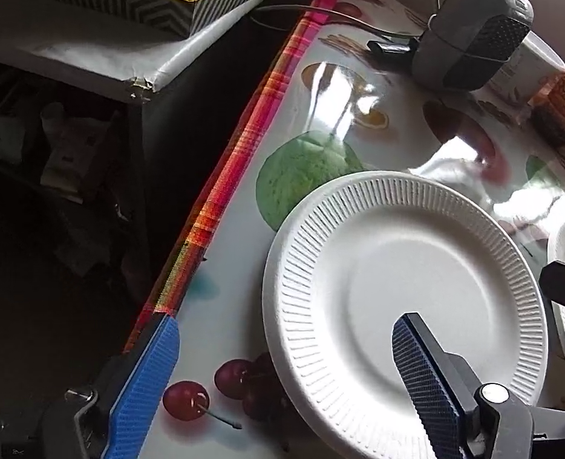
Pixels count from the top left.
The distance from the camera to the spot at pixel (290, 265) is 17 centimeters.
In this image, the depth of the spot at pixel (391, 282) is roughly 19 centimeters.
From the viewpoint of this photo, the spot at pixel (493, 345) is 18 centimeters away.
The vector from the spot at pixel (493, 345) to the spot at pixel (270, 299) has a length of 13 centimeters.
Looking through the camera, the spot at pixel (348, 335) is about 17 centimeters away.
